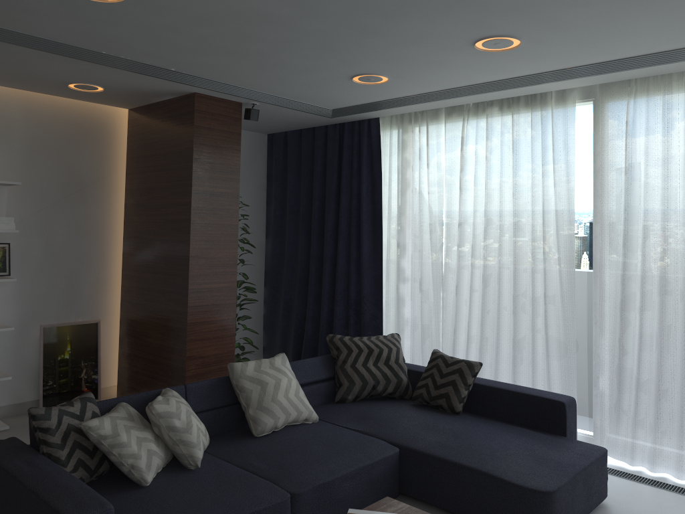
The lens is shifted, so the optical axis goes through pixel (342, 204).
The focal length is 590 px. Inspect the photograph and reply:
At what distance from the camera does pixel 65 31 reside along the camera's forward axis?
127 inches

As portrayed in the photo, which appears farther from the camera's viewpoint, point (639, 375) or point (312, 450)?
point (639, 375)

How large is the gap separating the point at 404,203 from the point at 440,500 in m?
2.64

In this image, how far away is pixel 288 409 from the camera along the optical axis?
3513 mm

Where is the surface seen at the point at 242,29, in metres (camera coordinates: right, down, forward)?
(-0.53, -0.92, 3.13)

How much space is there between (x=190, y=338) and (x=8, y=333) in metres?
1.46

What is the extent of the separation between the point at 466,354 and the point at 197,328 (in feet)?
7.02

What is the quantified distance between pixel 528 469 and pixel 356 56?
247 centimetres

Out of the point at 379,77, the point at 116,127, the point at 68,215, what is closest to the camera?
the point at 379,77

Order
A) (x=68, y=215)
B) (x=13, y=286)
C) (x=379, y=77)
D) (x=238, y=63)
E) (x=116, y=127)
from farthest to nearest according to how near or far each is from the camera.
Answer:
(x=116, y=127) → (x=68, y=215) → (x=13, y=286) → (x=379, y=77) → (x=238, y=63)

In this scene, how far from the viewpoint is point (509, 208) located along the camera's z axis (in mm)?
4624

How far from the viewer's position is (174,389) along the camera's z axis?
3.31 meters

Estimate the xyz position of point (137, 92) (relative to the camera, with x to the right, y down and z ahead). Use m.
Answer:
(-1.59, -0.87, 4.59)

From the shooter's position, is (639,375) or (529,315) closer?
(639,375)

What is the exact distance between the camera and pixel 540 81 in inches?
159

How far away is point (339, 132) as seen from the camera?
18.8 feet

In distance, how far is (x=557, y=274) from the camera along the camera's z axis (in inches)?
170

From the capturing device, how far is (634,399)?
3.86 meters

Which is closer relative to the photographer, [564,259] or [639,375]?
[639,375]

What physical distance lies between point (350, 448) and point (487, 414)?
3.71 ft

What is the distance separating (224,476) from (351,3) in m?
2.32

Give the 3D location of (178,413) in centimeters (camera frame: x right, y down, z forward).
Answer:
(-82, 104, 295)

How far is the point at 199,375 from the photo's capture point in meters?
4.54
